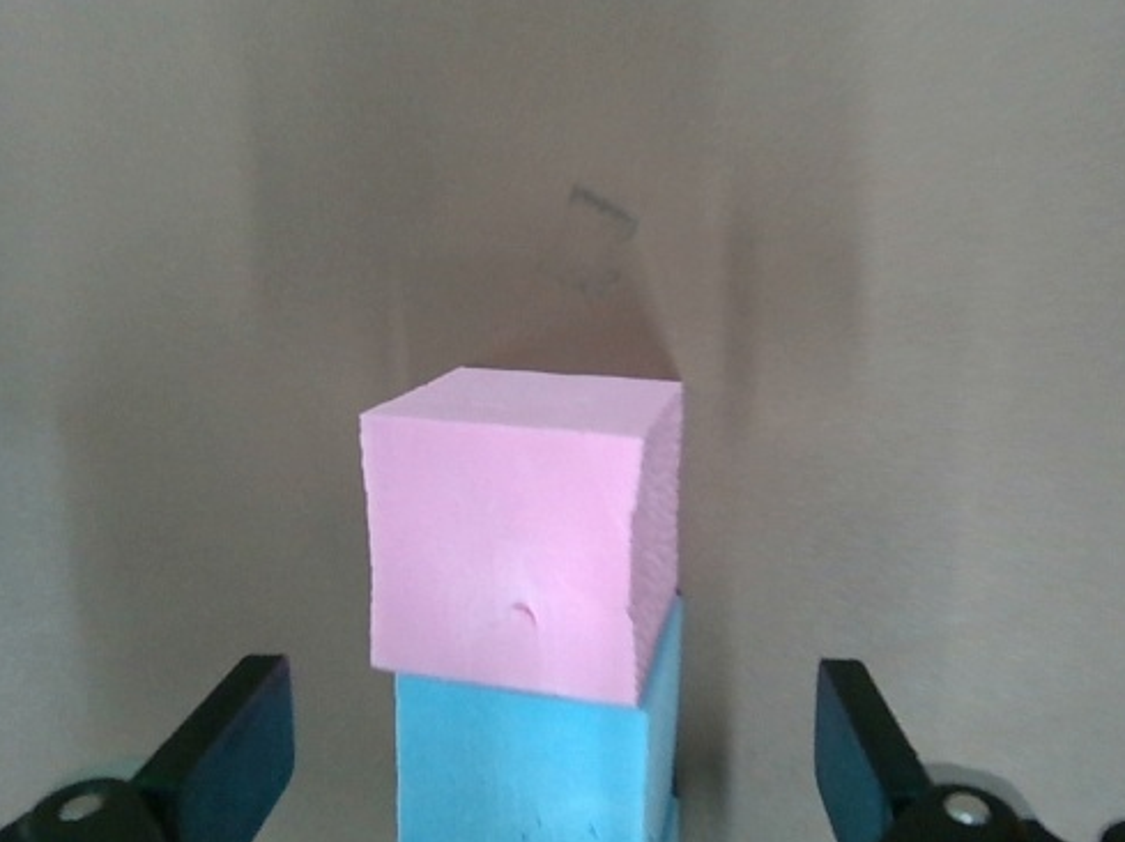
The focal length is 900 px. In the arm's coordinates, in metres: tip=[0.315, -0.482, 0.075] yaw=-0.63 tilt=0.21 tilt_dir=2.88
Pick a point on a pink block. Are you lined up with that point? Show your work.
Pink block: at (523, 488)
Going straight down, the gripper lands at: (585, 645)
Gap right in the image ≈ -0.012 m
Gap up in the image ≈ 0.035 m
Image right, in the arm's axes = (cos(yaw), sin(yaw)) = (cos(-0.63), sin(-0.63)) = (0.808, -0.589)
Image up, in the arm's axes = (-sin(yaw), cos(yaw)) = (0.589, 0.808)
Move = gap right · image right + gap up · image up = -0.012 · (0.808, -0.589) + 0.035 · (0.589, 0.808) = (0.011, 0.035) m
New position = tip + move = (0.315, -0.482) + (0.011, 0.035) = (0.326, -0.447) m
Length of the move = √(0.011² + 0.035²) = 0.037 m
Lined up (within 0.02 m)? 0.037 ≥ 0.02, so no
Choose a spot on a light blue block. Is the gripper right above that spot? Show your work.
Light blue block: at (534, 799)
Going straight down, the gripper lands at: (585, 645)
Gap right in the image ≈ -0.013 m
Gap up in the image ≈ -0.039 m
Image right, in the arm's axes = (cos(yaw), sin(yaw)) = (cos(-0.63), sin(-0.63)) = (0.808, -0.589)
Image up, in the arm's axes = (-sin(yaw), cos(yaw)) = (0.589, 0.808)
Move = gap right · image right + gap up · image up = -0.013 · (0.808, -0.589) + (-0.039) · (0.589, 0.808) = (-0.033, -0.024) m
New position = tip + move = (0.315, -0.482) + (-0.033, -0.024) = (0.282, -0.506) m
Length of the move = √((-0.033)² + (-0.024)²) = 0.041 m
Lined up (within 0.02 m)? 0.041 ≥ 0.02, so no
